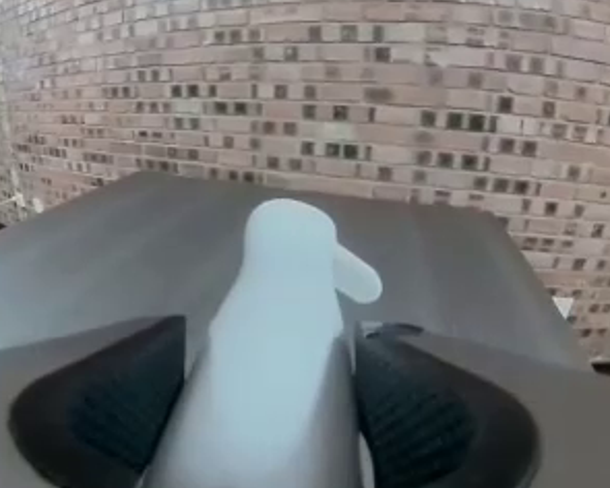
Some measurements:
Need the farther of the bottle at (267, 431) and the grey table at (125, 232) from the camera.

grey table

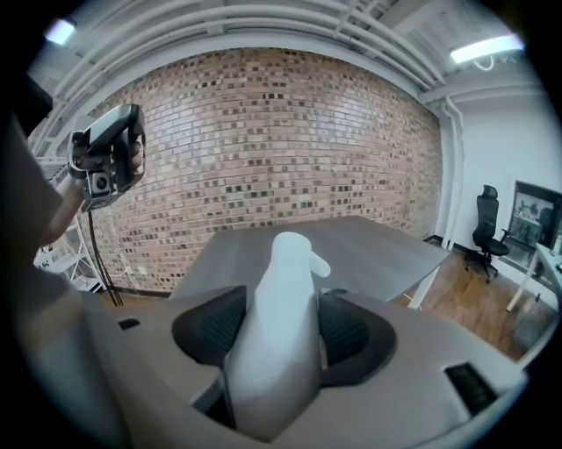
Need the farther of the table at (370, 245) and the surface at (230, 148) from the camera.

surface at (230, 148)

